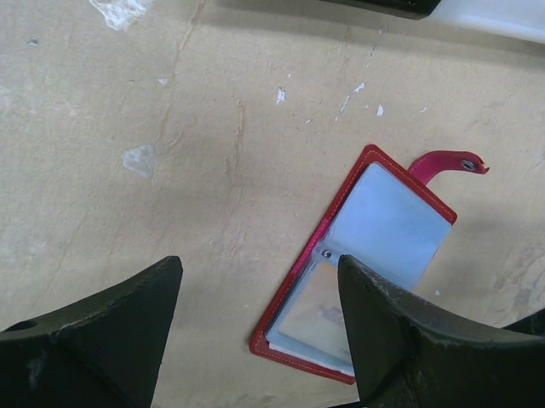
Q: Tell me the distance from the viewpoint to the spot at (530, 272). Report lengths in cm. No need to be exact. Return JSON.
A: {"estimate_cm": 32}
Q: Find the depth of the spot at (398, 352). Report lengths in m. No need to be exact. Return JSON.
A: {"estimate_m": 0.08}
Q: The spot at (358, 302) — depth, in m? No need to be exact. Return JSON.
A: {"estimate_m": 0.11}
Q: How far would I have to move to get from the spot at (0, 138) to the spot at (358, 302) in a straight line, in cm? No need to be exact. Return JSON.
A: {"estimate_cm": 17}
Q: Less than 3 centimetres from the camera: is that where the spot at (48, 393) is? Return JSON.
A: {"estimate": false}
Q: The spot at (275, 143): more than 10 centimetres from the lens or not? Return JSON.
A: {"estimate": true}
